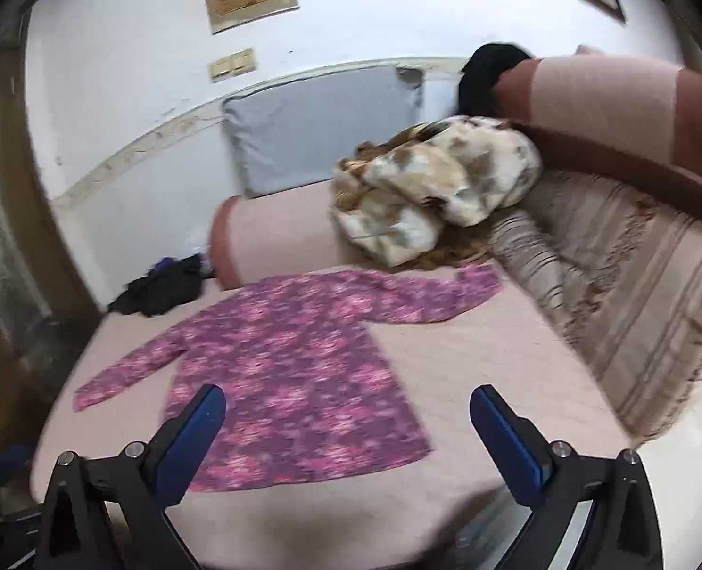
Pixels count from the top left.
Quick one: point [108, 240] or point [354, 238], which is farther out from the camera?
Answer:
point [108, 240]
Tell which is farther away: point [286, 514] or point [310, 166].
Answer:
point [310, 166]
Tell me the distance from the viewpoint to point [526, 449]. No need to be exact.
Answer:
approximately 6 centimeters
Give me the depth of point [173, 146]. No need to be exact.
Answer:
approximately 86 centimeters
